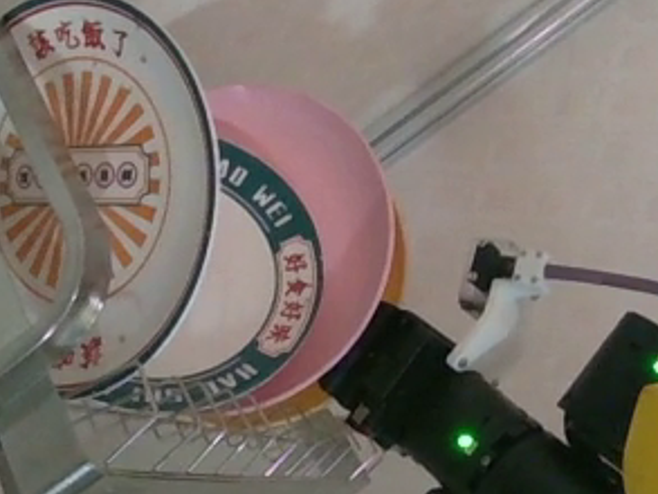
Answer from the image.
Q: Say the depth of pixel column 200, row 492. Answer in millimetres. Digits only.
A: 416
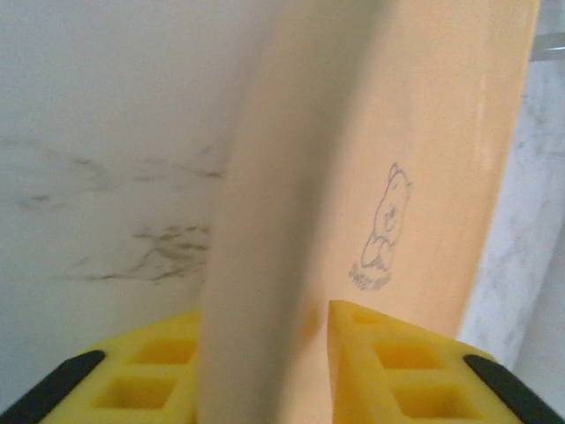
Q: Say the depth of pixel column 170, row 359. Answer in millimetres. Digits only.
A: 72
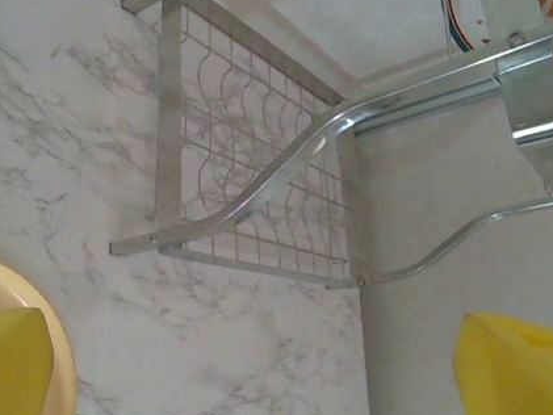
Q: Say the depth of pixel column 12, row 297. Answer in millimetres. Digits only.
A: 355
